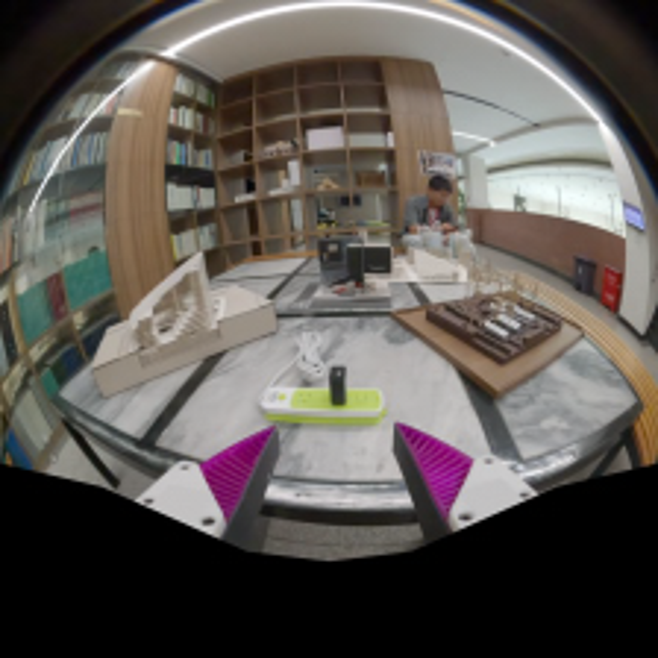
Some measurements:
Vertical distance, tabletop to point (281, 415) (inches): 0.6
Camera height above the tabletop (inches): 12.0
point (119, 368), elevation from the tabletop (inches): 2.4
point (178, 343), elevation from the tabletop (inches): 2.5
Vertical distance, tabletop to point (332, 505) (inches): 0.0
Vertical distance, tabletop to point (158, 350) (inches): 2.6
